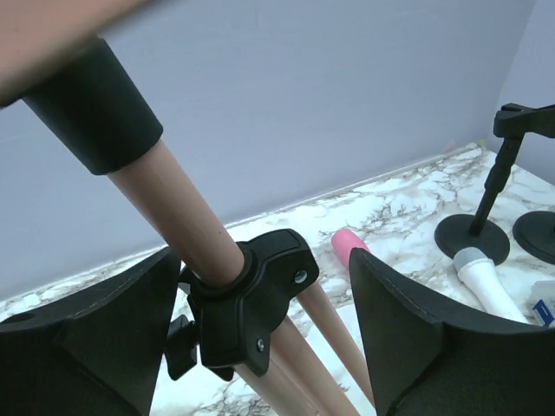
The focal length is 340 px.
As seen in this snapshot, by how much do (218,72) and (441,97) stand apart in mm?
451

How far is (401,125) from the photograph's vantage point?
0.665m

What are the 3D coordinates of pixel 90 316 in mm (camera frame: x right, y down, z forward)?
(-44, 24, 78)

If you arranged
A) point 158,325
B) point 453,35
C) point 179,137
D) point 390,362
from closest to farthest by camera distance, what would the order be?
point 390,362
point 158,325
point 179,137
point 453,35

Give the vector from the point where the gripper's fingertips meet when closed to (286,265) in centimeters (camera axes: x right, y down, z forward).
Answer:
(0.9, 0.5, 0.0)

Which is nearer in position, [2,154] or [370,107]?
[2,154]

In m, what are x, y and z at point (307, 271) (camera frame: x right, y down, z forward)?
(0.011, 0.025, 0.145)

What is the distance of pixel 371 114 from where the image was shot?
621 mm

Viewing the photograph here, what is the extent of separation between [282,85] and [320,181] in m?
0.214

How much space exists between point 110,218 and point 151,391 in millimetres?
477

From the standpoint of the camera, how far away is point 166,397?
40.1cm

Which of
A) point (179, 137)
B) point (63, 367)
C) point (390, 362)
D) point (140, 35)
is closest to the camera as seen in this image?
point (63, 367)

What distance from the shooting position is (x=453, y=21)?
1.875 ft

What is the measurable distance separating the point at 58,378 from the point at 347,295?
0.457 m

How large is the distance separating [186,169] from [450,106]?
541 millimetres

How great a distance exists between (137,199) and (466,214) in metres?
0.588

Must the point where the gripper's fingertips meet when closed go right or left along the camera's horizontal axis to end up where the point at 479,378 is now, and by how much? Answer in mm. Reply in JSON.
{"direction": "right", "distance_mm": 40}

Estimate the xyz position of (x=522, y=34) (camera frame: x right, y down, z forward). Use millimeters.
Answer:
(469, -345, 652)

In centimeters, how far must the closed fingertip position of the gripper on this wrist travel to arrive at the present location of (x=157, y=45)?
38.0

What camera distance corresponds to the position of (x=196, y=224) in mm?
136

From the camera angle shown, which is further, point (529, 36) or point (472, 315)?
point (529, 36)

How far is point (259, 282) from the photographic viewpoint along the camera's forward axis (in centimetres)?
14.4

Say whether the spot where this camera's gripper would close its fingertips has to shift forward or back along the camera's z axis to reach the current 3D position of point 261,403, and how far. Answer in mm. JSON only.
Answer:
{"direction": "forward", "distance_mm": 241}

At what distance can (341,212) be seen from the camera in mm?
630

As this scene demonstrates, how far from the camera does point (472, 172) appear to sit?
701mm

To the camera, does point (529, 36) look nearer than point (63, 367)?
No

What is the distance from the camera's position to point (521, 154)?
28.62 inches
